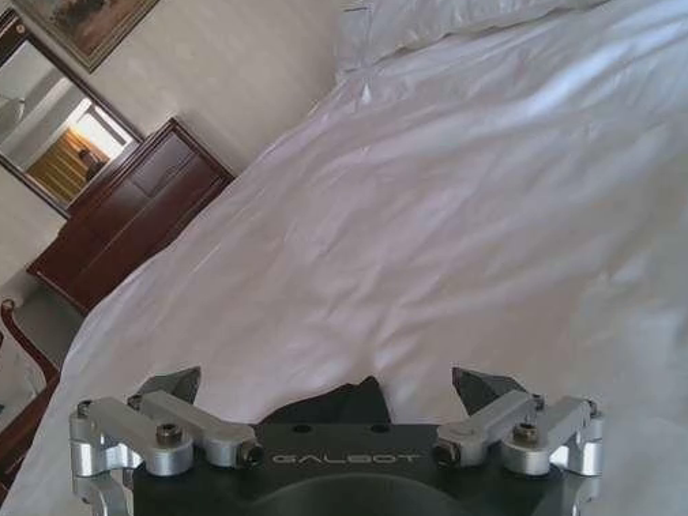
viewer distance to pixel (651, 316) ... 26.6 centimetres.
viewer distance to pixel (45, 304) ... 292.3 centimetres.
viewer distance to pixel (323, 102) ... 146.8 centimetres.
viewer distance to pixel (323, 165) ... 82.4 centimetres.
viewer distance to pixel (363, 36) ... 123.8 centimetres.
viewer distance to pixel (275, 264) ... 69.9 centimetres.
